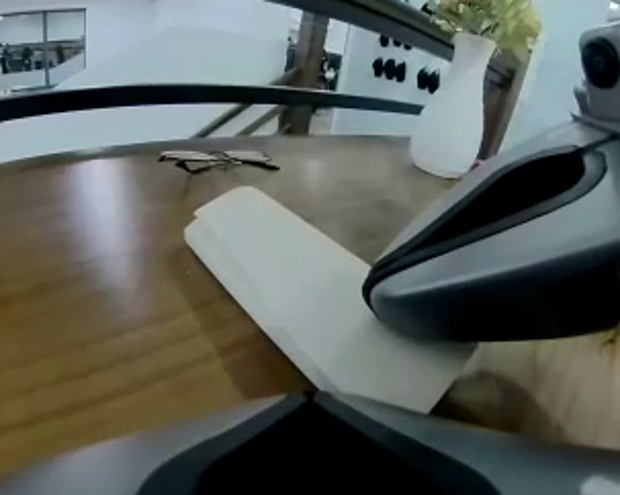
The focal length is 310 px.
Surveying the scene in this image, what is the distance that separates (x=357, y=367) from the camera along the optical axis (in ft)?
0.418

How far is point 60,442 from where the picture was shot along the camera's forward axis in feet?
0.252

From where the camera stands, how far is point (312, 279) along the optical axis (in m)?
0.156

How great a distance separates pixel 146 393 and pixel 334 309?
0.090 metres

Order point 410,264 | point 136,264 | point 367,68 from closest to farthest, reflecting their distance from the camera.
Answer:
1. point 410,264
2. point 136,264
3. point 367,68

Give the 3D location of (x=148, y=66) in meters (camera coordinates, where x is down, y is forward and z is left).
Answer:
(-1.151, 1.640, 1.015)

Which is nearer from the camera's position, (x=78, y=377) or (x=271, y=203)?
(x=78, y=377)

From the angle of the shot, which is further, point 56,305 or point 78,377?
point 56,305

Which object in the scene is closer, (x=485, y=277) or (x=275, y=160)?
(x=485, y=277)

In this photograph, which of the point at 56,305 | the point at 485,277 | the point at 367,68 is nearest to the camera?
the point at 485,277

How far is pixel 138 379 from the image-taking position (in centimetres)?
10.6

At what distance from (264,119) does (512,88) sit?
1590mm

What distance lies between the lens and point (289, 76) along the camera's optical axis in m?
2.064

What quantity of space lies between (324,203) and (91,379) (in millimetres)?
219

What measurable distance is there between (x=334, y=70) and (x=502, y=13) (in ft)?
12.633

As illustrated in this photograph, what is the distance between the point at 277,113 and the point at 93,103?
198.9 cm

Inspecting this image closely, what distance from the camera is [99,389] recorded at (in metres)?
0.097

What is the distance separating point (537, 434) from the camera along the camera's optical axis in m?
0.109

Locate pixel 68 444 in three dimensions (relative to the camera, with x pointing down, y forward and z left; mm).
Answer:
(68, 77, 82)

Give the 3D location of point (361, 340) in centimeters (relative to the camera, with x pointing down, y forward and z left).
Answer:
(4.2, 13.3, -2.3)

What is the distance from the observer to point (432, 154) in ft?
1.365

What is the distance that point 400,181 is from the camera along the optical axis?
37.4 cm

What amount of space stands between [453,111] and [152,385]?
456 mm
